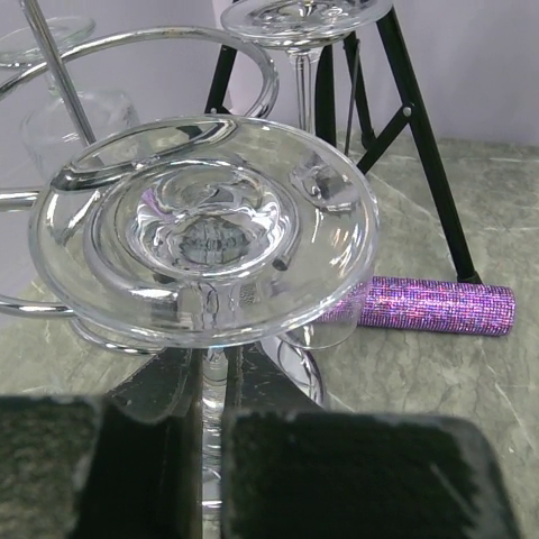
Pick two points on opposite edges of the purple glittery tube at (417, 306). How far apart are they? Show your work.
Physical size ≈ 3.7 cm
Opposite edges: (416, 329), (420, 280)
Size in pixels = √((420 - 416)² + (329 - 280)²) = 49 px
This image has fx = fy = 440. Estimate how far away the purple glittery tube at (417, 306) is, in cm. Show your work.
Distance from the camera = focal length · physical size / size in pixels = 440 · 3.7 / 49 = 33.2 cm
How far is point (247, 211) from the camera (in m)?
0.129
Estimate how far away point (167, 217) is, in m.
0.126
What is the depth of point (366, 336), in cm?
34.7
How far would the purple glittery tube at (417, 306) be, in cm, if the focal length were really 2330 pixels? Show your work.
Distance from the camera = focal length · physical size / size in pixels = 2330 · 3.7 / 49 = 175.9 cm
